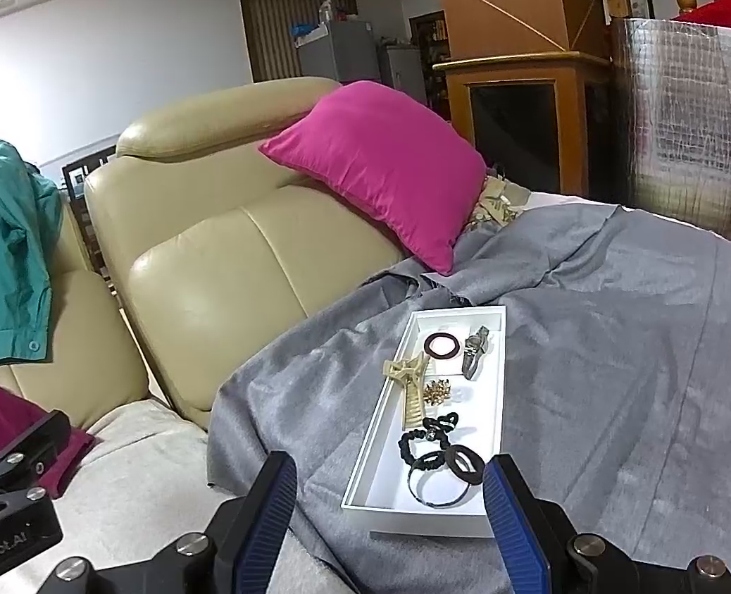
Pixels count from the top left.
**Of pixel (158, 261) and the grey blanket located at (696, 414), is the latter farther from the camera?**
No.

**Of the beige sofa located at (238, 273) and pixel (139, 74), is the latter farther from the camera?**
Yes.

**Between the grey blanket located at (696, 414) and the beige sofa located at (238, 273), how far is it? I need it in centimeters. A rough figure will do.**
68 centimeters.

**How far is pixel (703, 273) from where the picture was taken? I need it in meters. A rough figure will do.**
0.60 meters.

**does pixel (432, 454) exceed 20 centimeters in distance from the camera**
Yes.

